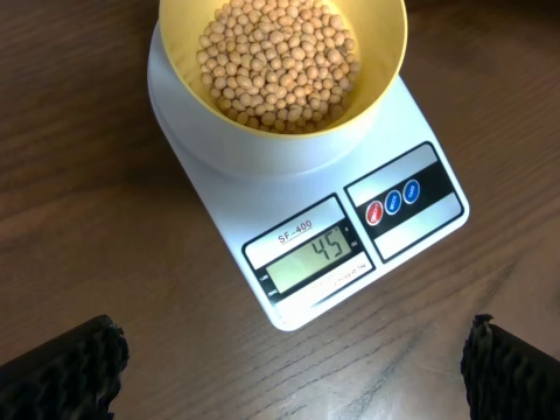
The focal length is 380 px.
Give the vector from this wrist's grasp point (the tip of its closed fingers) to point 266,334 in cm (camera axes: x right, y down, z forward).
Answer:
(-1.2, 4.6, 14.9)

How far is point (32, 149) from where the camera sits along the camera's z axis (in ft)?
0.816

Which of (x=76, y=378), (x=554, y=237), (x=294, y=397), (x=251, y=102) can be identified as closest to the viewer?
(x=76, y=378)

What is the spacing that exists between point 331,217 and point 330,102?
69 millimetres

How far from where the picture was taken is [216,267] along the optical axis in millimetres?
247

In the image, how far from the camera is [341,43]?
22.1 centimetres

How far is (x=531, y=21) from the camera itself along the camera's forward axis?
286 millimetres

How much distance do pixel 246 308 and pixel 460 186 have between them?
163 millimetres

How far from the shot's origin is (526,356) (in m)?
0.075

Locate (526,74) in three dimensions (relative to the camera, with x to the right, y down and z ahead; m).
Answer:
(0.190, -0.105, 0.280)

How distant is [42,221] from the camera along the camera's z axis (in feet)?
0.799

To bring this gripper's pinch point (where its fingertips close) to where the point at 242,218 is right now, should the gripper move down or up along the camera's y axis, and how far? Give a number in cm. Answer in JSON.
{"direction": "up", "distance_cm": 2.9}

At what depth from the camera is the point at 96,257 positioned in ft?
0.797

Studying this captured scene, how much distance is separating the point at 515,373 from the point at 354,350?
0.178 meters

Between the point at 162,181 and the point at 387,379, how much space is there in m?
0.197

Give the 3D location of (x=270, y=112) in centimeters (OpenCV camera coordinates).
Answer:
(-0.5, -5.4, 20.9)

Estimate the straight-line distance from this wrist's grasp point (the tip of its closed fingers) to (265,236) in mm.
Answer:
136

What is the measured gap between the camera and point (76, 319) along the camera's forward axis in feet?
0.780

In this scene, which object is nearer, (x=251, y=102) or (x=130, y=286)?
(x=251, y=102)

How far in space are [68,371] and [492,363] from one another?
0.308ft

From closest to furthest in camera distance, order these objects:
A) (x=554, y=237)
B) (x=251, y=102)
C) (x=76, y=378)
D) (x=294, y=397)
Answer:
1. (x=76, y=378)
2. (x=251, y=102)
3. (x=294, y=397)
4. (x=554, y=237)

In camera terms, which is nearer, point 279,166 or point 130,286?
point 279,166

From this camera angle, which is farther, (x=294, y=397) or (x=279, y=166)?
(x=294, y=397)

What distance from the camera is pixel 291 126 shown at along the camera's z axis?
0.209 metres

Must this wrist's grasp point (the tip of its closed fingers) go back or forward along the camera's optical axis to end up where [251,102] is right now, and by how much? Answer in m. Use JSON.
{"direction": "forward", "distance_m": 0.113}

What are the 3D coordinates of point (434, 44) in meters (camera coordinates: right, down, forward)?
(0.116, -0.124, 0.277)
